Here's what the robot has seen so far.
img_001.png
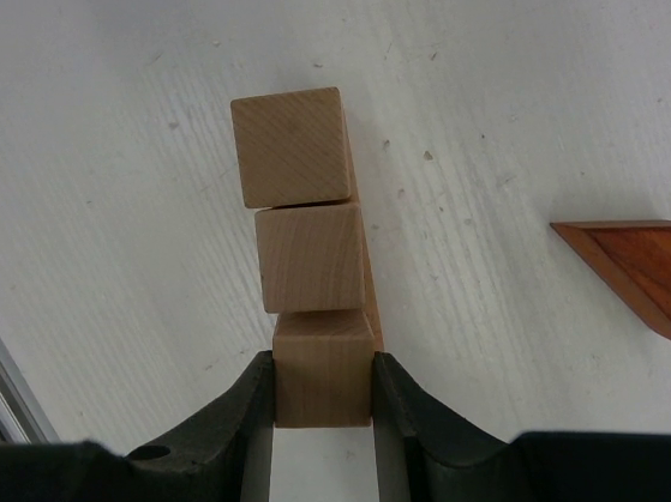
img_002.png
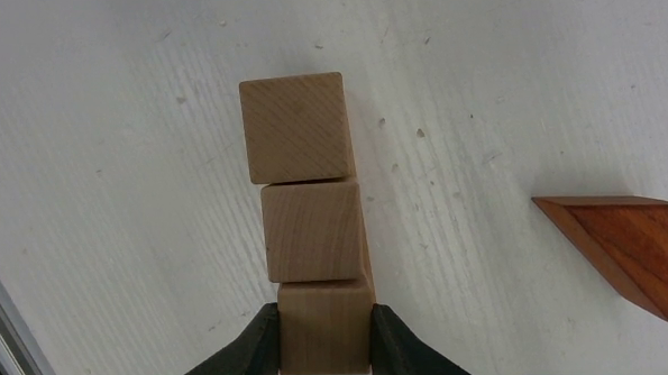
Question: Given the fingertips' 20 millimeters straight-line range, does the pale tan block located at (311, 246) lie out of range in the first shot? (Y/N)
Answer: Y

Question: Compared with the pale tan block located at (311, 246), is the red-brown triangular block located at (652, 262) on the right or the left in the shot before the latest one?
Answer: right

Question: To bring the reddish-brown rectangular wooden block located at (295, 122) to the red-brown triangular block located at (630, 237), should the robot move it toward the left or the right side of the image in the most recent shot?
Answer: right

